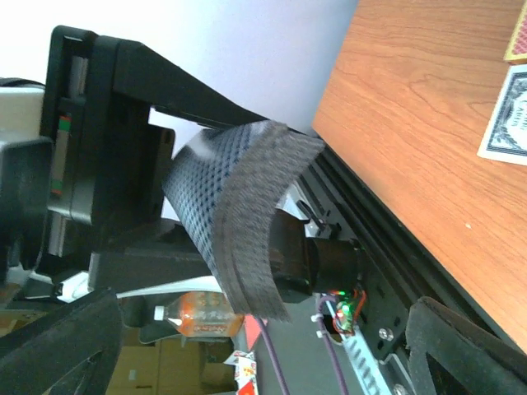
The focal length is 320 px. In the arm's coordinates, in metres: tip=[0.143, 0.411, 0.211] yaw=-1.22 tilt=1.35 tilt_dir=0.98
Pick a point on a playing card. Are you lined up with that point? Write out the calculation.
Playing card: at (504, 143)
Where the gripper would land if it went straight down: (267, 311)
Gap right in the image ≈ -0.018 m (as if seen from straight overhead; perspective puts the point's pixel right of the landing spot)
Gap up in the image ≈ 0.119 m
Image right, in the arm's axes = (cos(yaw), sin(yaw)) = (cos(-1.22), sin(-1.22)) = (0.344, -0.939)
Image up, in the arm's axes = (-sin(yaw), cos(yaw)) = (0.939, 0.344)
Move = gap right × image right + gap up × image up = -0.018 × (0.344, -0.939) + 0.119 × (0.939, 0.344) = (0.106, 0.058) m
Goal = tip + move = (0.143, 0.411) + (0.106, 0.058) = (0.249, 0.469) m
Length of the move = √(0.106² + 0.058²) = 0.121 m
Lined up (within 0.02 m)? 0.121 ≥ 0.02, so no
